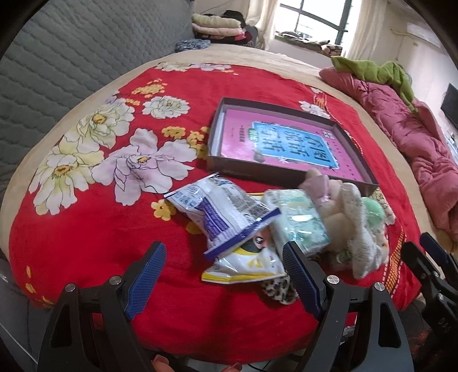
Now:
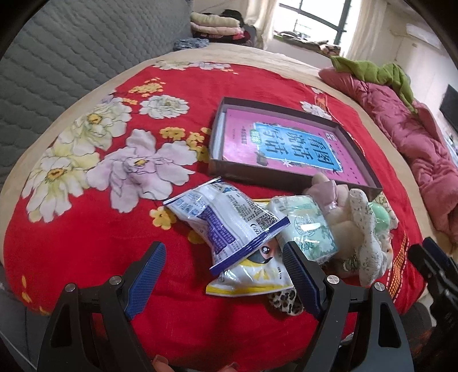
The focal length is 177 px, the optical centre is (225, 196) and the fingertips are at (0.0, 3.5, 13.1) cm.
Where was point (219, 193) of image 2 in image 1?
[215, 186]
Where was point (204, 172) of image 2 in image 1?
[203, 168]
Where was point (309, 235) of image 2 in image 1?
[301, 226]
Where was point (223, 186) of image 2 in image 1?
[219, 180]
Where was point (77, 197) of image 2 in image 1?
[83, 191]
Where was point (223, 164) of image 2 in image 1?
[221, 160]
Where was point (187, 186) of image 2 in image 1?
[186, 181]
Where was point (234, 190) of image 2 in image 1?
[229, 183]
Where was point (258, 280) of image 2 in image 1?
[251, 268]
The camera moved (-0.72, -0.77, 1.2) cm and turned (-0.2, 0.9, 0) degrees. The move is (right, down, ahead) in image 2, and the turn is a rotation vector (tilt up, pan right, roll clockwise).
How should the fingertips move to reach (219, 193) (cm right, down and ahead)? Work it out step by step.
Match in image 1: (215, 186)
Lens distortion: small
With the camera's turn undone = (215, 186) rotated by (0.2, -0.9, 0) degrees = (212, 185)
Disparity in y = 185 - 193 = -8 px, too small to triangulate
Depth by eye ≈ 16.7 cm
Right of the camera = (x - centre x) × depth / focal length = (219 - 225) × 16.7 / 177 = -0.6 cm
Down from the camera = (y - centre y) × depth / focal length = (193 - 196) × 16.7 / 177 = -0.3 cm
From the fingertips = (right, down, depth) - fingertips = (-0.6, -0.3, 16.7) - (0.0, 3.5, 13.1) = (-0.6, -3.8, 3.6) cm
Would closing now pinch that exact spot? no
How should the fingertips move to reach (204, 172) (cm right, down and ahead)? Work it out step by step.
Match in image 1: (203, 168)
Lens distortion: small
With the camera's turn undone = (203, 168) rotated by (0.2, -0.9, 0) degrees = (200, 167)
Disparity in y = 167 - 172 = -5 px, too small to triangulate
Depth by eye ≈ 23.1 cm
Right of the camera = (x - centre x) × depth / focal length = (204 - 225) × 23.1 / 177 = -2.7 cm
Down from the camera = (y - centre y) × depth / focal length = (172 - 196) × 23.1 / 177 = -3.1 cm
From the fingertips = (right, down, depth) - fingertips = (-2.7, -3.1, 23.1) - (0.0, 3.5, 13.1) = (-2.7, -6.6, 10.0) cm
Would closing now pinch that exact spot? no
